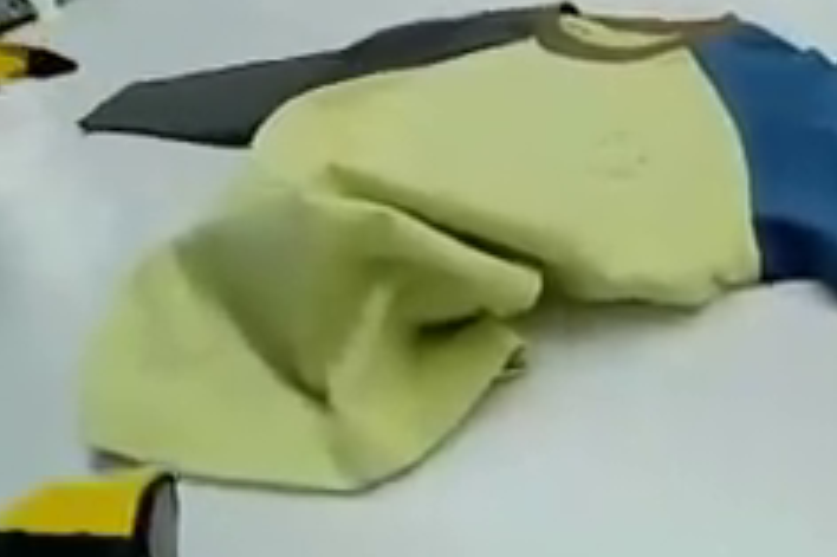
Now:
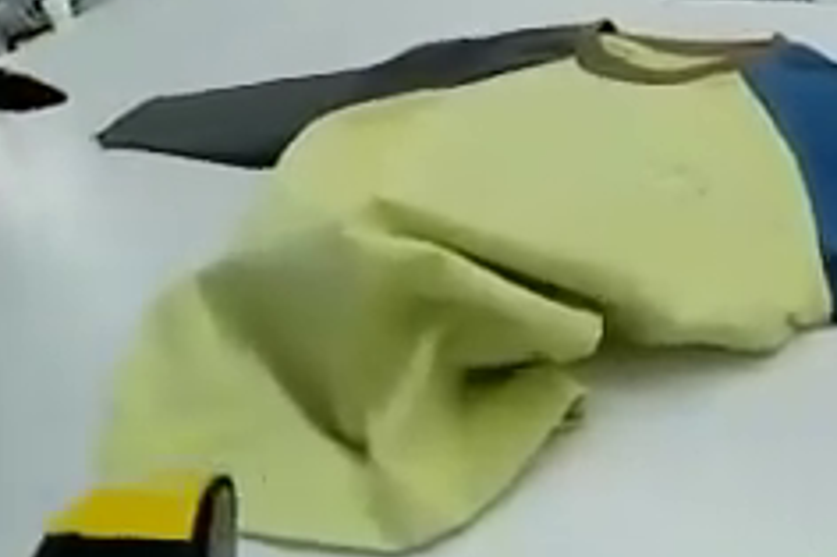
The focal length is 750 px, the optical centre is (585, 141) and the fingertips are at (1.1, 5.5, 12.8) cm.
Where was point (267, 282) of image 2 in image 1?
[235, 247]
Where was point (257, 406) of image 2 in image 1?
[226, 362]
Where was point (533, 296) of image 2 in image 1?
[477, 254]
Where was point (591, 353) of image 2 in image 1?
[530, 307]
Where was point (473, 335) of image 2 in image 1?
[423, 291]
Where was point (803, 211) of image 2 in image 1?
[741, 179]
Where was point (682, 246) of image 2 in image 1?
[623, 212]
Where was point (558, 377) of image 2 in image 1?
[499, 330]
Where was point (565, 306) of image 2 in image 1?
[507, 264]
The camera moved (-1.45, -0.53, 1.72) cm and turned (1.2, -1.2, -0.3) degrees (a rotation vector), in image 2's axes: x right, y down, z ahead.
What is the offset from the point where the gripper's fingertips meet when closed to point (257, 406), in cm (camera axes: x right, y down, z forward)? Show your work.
Same point in image 1: (226, 362)
Lens distortion: too large to triangulate
Depth by eye ≈ 23.8 cm
Right of the camera ≈ -11.7 cm
Down from the camera ≈ 9.5 cm
From the fingertips = (right, down, depth) − fingertips = (-11.7, 9.5, 23.8) − (1.1, 5.5, 12.8) = (-12.8, 4.0, 11.0) cm
Between the fingers? no
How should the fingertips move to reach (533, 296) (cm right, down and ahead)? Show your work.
Same point in image 1: (477, 254)
Lens distortion: small
Corrected for the turn = (477, 254) rotated by (-1.2, 1.2, 0.3) degrees = (492, 269)
Disparity in x = 492 − 533 = -41 px
Pixels from centre = 492 − 585 = -93 px
Depth = (focal length × move right − pixels from centre × move ahead) / disparity = (750 × (-1.45) − (-93) × 1.72) / (-41) = (-1087.5 − (-159.96)) / (-41) = -927.54 / (-41) = 22.6 cm
Right of the camera = (x − centre x) × depth / focal length = (533 − 585) × 22.6 / 750 = -1.6 cm
Down from the camera = (y − centre y) × depth / focal length = (296 − 141) × 22.6 / 750 = 4.7 cm
From the fingertips = (right, down, depth) − fingertips = (-1.6, 4.7, 22.6) − (1.1, 5.5, 12.8) = (-2.7, -0.8, 9.8) cm
Between the fingers? no
